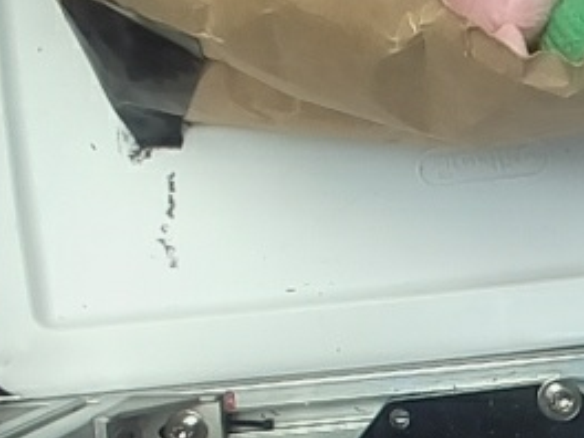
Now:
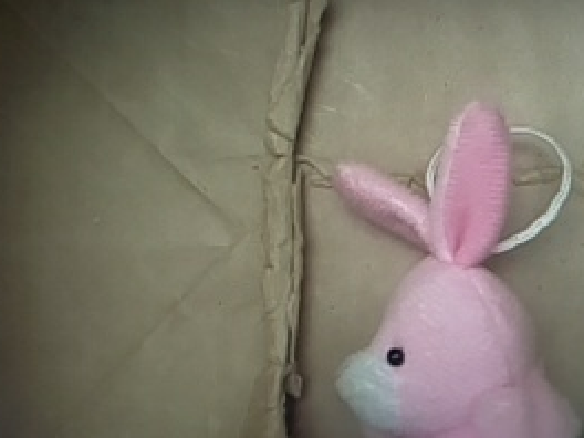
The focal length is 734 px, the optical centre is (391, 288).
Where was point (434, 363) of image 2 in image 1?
out of view
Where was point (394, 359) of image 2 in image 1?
out of view
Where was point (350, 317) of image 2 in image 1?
out of view
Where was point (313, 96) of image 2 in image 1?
out of view
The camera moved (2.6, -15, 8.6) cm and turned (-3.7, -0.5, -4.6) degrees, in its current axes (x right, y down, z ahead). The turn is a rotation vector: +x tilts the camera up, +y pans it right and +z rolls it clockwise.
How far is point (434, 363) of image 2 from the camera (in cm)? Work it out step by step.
In image 1: out of view, so can't triangulate
Estimated depth ~ 14.1 cm
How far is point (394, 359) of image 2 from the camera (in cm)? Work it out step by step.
In image 1: out of view, so can't triangulate
Estimated depth ~ 14.3 cm
